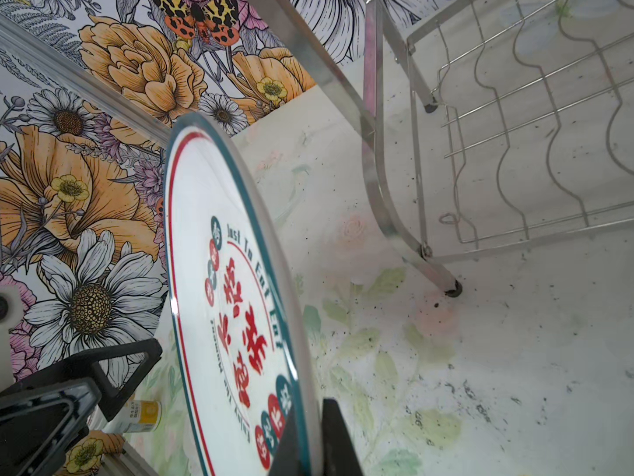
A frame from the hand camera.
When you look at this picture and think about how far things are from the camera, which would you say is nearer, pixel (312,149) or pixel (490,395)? pixel (490,395)
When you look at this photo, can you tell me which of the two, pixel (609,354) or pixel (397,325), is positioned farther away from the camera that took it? pixel (397,325)
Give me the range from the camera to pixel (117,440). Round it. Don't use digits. sixty-three centimetres
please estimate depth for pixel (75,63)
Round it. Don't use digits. sixty-seven centimetres
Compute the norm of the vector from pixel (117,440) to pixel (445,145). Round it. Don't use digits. eighty-four centimetres
